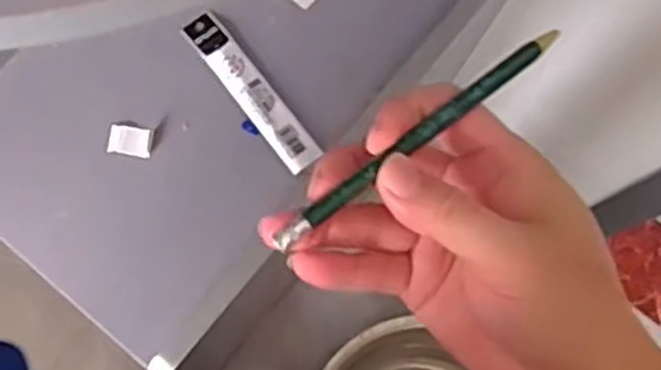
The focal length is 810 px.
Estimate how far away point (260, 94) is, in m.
0.667
